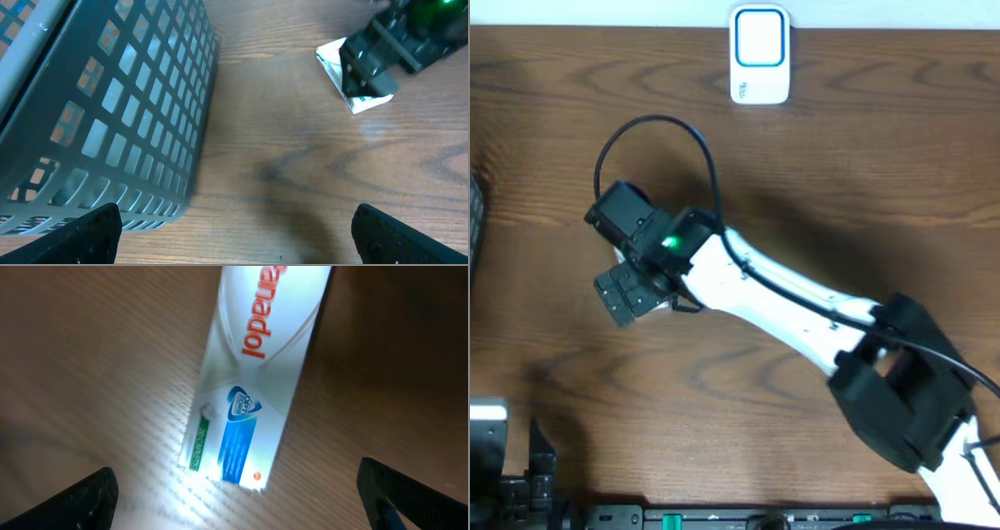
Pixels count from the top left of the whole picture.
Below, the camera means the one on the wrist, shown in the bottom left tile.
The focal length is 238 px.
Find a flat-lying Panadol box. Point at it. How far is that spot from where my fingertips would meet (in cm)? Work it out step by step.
Where the fingertips would meet: pixel (231, 484), depth ≈ 9.5 cm
Flat-lying Panadol box: pixel (255, 376), depth ≈ 11.4 cm
Forward = object depth − fingertip depth = 11.4 − 9.5 = 1.9 cm
Right of the fingertips ≈ 1.2 cm
Down from the fingertips ≈ -4.5 cm
Straight-line distance = √(forward² + right² + down²) = √(1.9² + 1.2² + (-4.5)²) = 5.0 cm
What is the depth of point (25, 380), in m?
0.163
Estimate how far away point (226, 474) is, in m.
0.124
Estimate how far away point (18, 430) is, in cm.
17.0
